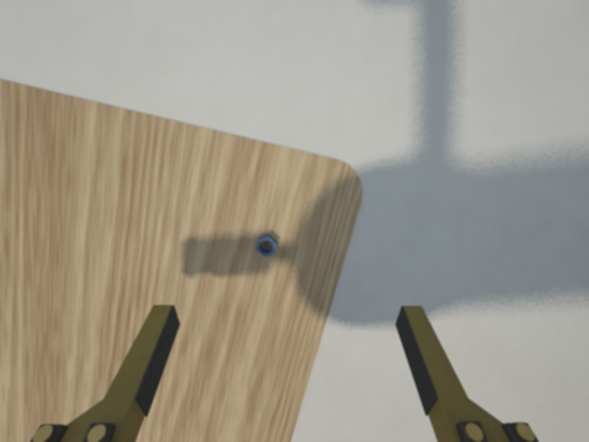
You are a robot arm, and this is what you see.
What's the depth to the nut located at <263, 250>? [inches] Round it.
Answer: The camera is 6 inches from the nut located at <263, 250>.
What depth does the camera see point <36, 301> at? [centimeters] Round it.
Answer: 16 centimeters from the camera.
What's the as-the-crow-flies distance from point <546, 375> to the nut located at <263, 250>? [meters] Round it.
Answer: It comes to 0.19 meters.
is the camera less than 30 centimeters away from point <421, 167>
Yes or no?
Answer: yes
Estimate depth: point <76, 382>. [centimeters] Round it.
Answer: Depth: 18 centimeters.
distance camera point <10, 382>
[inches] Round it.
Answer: It's 7 inches away.
